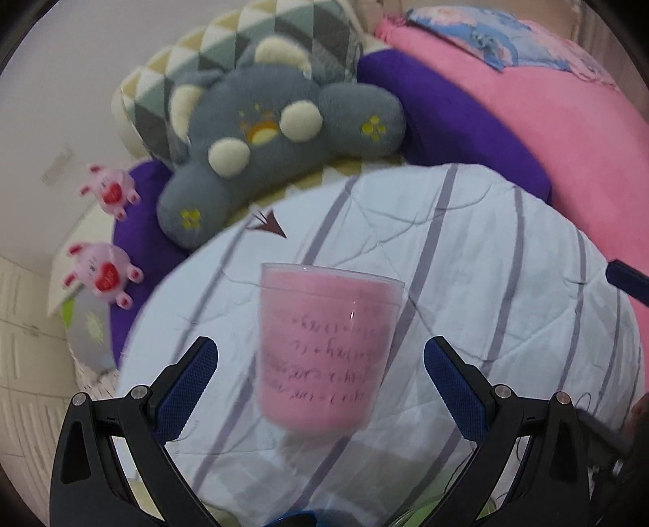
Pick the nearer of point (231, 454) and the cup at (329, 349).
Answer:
The cup at (329, 349).
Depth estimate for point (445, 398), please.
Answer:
83 mm.
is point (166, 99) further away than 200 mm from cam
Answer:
Yes.
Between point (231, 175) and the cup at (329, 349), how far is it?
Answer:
532 mm.
